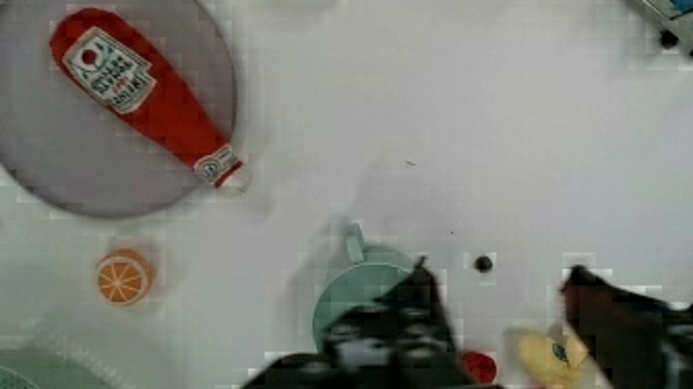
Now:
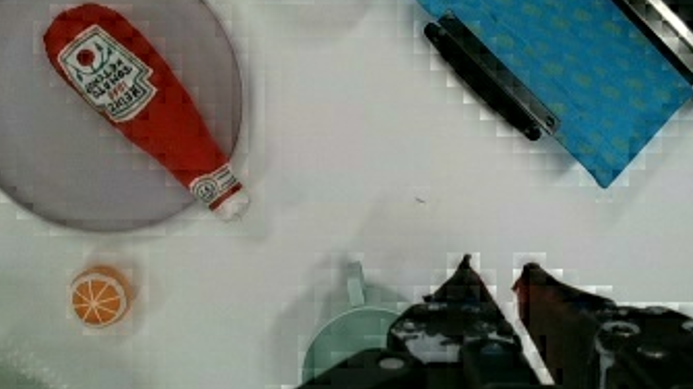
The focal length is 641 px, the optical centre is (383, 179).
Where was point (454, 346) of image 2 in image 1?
on the gripper
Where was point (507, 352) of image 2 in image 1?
on the gripper
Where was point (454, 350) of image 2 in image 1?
on the gripper
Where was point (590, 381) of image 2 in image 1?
on the gripper
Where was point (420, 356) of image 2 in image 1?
on the gripper
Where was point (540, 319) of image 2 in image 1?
on the gripper
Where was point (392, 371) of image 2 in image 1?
on the gripper
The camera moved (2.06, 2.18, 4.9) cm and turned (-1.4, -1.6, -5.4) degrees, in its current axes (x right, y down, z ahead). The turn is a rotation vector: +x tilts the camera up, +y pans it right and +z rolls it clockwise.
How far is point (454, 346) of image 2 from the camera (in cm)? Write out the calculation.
Match in image 1: it moves with the camera, so can't triangulate
Estimated depth ≈ 11.7 cm
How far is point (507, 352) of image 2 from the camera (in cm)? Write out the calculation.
Match in image 1: it moves with the camera, so can't triangulate
Estimated depth ≈ 11.5 cm
